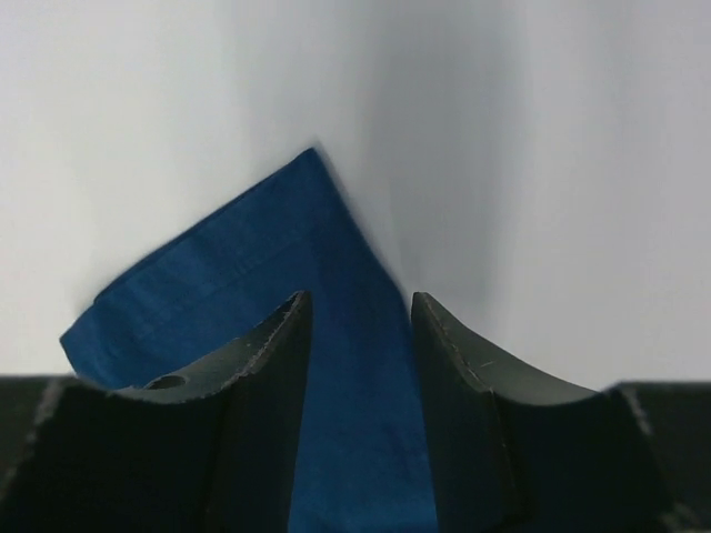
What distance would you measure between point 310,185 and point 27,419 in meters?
0.145

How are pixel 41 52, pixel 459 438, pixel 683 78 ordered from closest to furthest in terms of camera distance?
1. pixel 459 438
2. pixel 683 78
3. pixel 41 52

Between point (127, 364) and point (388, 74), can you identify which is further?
point (127, 364)

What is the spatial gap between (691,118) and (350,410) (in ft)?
0.548

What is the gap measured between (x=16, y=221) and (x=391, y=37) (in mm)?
203

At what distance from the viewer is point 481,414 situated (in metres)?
0.064

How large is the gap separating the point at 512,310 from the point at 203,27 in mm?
162

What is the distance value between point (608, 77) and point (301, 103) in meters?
0.106

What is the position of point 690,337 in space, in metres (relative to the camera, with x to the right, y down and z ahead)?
(0.118, 0.024, 0.154)

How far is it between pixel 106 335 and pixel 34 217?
68mm

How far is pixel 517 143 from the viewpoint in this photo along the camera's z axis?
151 mm

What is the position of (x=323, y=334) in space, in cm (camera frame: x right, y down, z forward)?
(-1.6, 2.8, 18.5)

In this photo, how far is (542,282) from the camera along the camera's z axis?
0.161 metres

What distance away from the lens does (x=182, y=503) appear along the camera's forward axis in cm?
5.4

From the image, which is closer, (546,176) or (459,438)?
(459,438)

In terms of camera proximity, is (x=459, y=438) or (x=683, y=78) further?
(x=683, y=78)

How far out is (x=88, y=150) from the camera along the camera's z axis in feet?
0.637

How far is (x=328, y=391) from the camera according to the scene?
19.3cm

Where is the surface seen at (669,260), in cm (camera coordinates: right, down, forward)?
(10.7, -0.3, 14.9)

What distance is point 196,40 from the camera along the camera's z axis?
16.9cm

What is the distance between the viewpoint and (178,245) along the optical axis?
0.191m

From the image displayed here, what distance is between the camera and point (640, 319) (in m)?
0.156

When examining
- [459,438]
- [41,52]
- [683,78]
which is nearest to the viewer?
[459,438]
